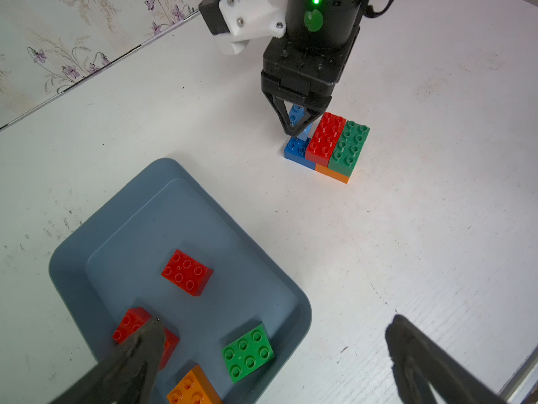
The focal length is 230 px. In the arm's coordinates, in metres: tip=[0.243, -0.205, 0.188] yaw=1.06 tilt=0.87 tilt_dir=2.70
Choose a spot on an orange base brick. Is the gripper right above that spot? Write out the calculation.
Orange base brick: pixel (333, 173)
Where the gripper would land: (290, 309)
Error right in the picture ≈ 0.062 m
Error up in the picture ≈ 0.156 m
Picture right, in the arm's axes = (cos(yaw), sin(yaw)) = (cos(1.06), sin(1.06)) = (0.489, 0.872)
Picture up, in the arm's axes = (-sin(yaw), cos(yaw)) = (-0.872, 0.489)
Move = error right × picture right + error up × picture up = 0.062 × (0.489, 0.872) + 0.156 × (-0.872, 0.489) = (-0.106, 0.130) m
Goal = tip + move = (0.243, -0.205) + (-0.106, 0.130) = (0.137, -0.075) m
Length of the move = √((-0.106)² + 0.130²) = 0.168 m
Lined up (within 0.02 m)? 0.168 ≥ 0.02, so no
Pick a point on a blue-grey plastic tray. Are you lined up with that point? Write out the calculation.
Blue-grey plastic tray: pixel (73, 266)
Where the gripper would land: (290, 309)
Error right in the picture ≈ -0.274 m
Error up in the picture ≈ 0.048 m
Picture right, in the arm's axes = (cos(yaw), sin(yaw)) = (cos(1.06), sin(1.06)) = (0.489, 0.872)
Picture up, in the arm's axes = (-sin(yaw), cos(yaw)) = (-0.872, 0.489)
Move = error right × picture right + error up × picture up = -0.274 × (0.489, 0.872) + 0.048 × (-0.872, 0.489) = (-0.176, -0.215) m
Goal = tip + move = (0.243, -0.205) + (-0.176, -0.215) = (0.067, -0.420) m
Length of the move = √((-0.176)² + (-0.215)²) = 0.278 m
Lined up (within 0.02 m)? 0.278 ≥ 0.02, so no
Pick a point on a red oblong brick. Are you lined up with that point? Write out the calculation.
Red oblong brick: pixel (325, 139)
Where the gripper would land: (290, 309)
Error right in the picture ≈ 0.052 m
Error up in the picture ≈ 0.187 m
Picture right, in the arm's axes = (cos(yaw), sin(yaw)) = (cos(1.06), sin(1.06)) = (0.489, 0.872)
Picture up, in the arm's axes = (-sin(yaw), cos(yaw)) = (-0.872, 0.489)
Move = error right × picture right + error up × picture up = 0.052 × (0.489, 0.872) + 0.187 × (-0.872, 0.489) = (-0.138, 0.137) m
Goal = tip + move = (0.243, -0.205) + (-0.138, 0.137) = (0.105, -0.068) m
Length of the move = √((-0.138)² + 0.137²) = 0.194 m
Lined up (within 0.02 m)? 0.194 ≥ 0.02, so no
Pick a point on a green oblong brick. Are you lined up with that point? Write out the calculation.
Green oblong brick: pixel (347, 146)
Where the gripper would land: (290, 309)
Error right in the picture ≈ 0.079 m
Error up in the picture ≈ 0.177 m
Picture right, in the arm's axes = (cos(yaw), sin(yaw)) = (cos(1.06), sin(1.06)) = (0.489, 0.872)
Picture up, in the arm's axes = (-sin(yaw), cos(yaw)) = (-0.872, 0.489)
Move = error right × picture right + error up × picture up = 0.079 × (0.489, 0.872) + 0.177 × (-0.872, 0.489) = (-0.116, 0.155) m
Goal = tip + move = (0.243, -0.205) + (-0.116, 0.155) = (0.127, -0.050) m
Length of the move = √((-0.116)² + 0.155²) = 0.194 m
Lined up (within 0.02 m)? 0.194 ≥ 0.02, so no
